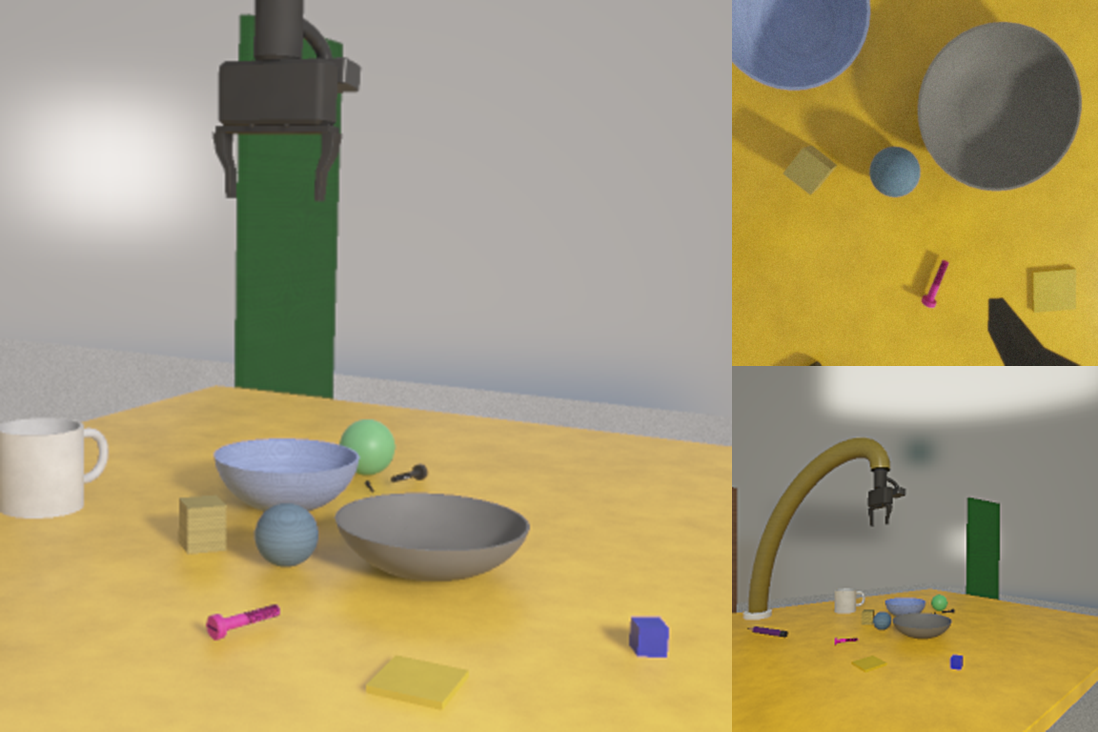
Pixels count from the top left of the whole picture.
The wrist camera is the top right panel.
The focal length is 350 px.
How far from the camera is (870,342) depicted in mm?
454

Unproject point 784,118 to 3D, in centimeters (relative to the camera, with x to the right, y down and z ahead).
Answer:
(-15.1, -7.4, 40.2)

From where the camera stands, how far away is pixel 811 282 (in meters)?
0.436

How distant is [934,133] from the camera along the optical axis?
1.294 ft

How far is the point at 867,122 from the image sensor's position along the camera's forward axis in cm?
40.9

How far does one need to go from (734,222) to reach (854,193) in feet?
0.488

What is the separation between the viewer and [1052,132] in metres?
0.402

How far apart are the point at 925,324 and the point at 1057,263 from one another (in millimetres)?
186

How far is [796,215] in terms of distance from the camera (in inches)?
16.59

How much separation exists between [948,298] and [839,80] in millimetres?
300

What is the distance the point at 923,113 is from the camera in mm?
377

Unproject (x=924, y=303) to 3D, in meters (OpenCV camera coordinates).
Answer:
(0.012, 0.148, 0.432)

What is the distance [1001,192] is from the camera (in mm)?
433

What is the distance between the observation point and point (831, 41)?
1.272ft

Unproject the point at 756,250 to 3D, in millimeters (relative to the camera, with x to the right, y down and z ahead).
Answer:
(-194, 82, 425)

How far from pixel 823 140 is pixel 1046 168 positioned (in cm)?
25.4

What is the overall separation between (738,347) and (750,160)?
242 millimetres
